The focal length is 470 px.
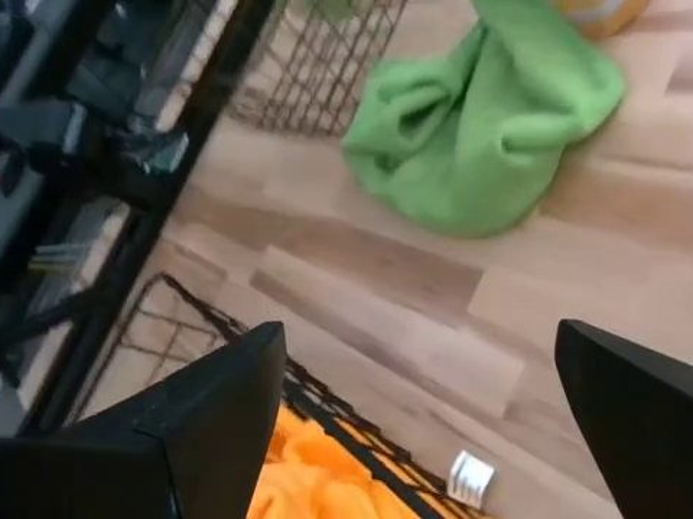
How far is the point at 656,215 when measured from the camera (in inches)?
9.73

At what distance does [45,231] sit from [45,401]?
1.265ft

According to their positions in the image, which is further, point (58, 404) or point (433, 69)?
point (58, 404)

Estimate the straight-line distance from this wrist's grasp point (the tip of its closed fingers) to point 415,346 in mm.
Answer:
214

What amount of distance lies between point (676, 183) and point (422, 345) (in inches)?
7.00

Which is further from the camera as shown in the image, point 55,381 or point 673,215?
point 55,381

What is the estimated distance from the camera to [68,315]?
0.583 m

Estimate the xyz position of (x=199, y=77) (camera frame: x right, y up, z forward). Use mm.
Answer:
(-211, 265, 699)

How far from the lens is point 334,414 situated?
0.339 metres

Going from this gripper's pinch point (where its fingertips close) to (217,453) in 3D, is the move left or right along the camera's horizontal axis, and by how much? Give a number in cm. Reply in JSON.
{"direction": "left", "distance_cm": 3.8}

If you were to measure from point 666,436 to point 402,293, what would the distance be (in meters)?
0.271

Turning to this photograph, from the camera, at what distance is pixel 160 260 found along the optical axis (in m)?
0.595

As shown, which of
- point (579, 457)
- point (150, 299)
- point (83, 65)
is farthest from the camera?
point (83, 65)

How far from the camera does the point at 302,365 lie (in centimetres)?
38.0

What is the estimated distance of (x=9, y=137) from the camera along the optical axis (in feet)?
1.614

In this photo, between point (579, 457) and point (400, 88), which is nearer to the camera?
point (579, 457)

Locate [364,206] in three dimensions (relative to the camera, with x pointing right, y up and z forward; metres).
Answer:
(0.016, 0.044, 0.396)

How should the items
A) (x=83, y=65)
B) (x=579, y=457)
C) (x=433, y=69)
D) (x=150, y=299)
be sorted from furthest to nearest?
(x=83, y=65)
(x=150, y=299)
(x=433, y=69)
(x=579, y=457)

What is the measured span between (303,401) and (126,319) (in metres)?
0.463

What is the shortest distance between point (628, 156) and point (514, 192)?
0.227 feet

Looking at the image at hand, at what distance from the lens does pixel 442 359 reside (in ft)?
0.982

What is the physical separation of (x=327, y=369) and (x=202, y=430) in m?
0.297

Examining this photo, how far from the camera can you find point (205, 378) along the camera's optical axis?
0.077 m

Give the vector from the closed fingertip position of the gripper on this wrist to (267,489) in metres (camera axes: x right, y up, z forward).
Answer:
(-0.058, -0.097, 0.130)

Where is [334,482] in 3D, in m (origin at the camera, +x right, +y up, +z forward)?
(-0.007, -0.134, 0.282)

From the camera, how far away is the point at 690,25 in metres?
0.268

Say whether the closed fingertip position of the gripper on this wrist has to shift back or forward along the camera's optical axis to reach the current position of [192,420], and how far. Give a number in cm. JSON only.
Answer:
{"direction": "back", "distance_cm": 4.1}
